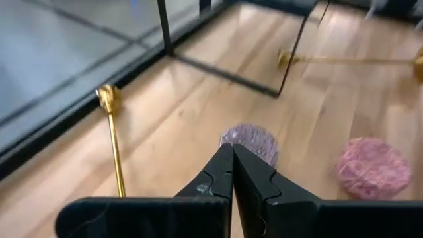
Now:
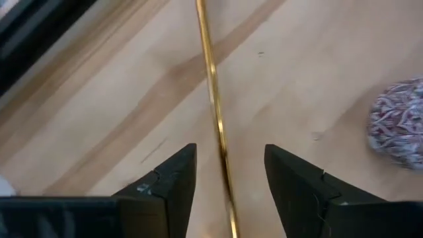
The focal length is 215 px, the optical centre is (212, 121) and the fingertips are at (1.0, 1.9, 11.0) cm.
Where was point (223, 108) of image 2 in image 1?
[126, 185]
